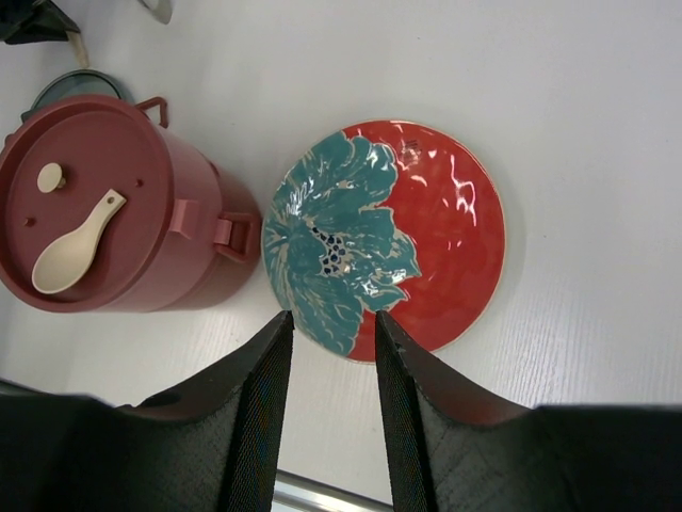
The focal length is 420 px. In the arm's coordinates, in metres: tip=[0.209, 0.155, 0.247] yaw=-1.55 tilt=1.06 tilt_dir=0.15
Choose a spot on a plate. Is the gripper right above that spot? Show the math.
Plate: at (385, 219)
Where the gripper would land: (393, 324)
Gap right in the picture ≈ -0.005 m
Gap up in the picture ≈ 0.094 m
Picture right, in the arm's axes = (cos(yaw), sin(yaw)) = (cos(-1.55), sin(-1.55)) = (0.021, -1.000)
Picture up, in the arm's axes = (-sin(yaw), cos(yaw)) = (1.000, 0.021)
Move = gap right × picture right + gap up × picture up = -0.005 × (0.021, -1.000) + 0.094 × (1.000, 0.021) = (0.094, 0.007) m
New position = tip + move = (0.209, 0.155) + (0.094, 0.007) = (0.303, 0.162) m
Length of the move = √(0.094² + 0.007²) = 0.094 m
Lined up (within 0.02 m)? 0.094 ≥ 0.02, so no
